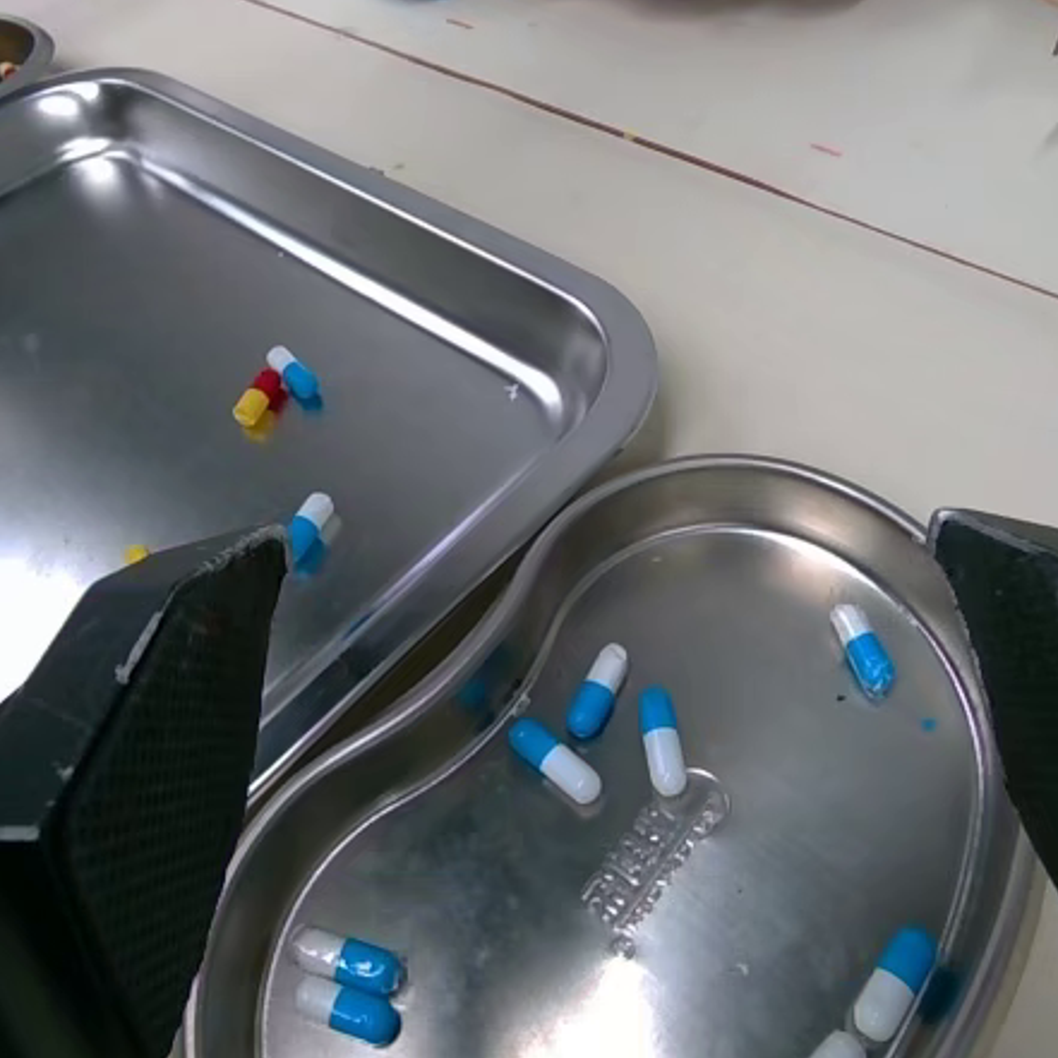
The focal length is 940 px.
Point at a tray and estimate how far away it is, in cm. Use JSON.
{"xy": [840, 821], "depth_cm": 18.1}
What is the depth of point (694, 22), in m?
0.391
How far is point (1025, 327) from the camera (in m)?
0.258
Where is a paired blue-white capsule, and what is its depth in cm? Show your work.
Pixel: (872, 668)
Edges: (842, 606), (885, 692)
Apparent size = sqrt((885 - 842)^2 + (692 - 606)^2) = 96 px
Physical size: about 2.0 cm
Distance from the camera = focal length * physical size / apparent size = 940 * 2.0 / 96 = 19.6 cm
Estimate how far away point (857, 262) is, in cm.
28.2
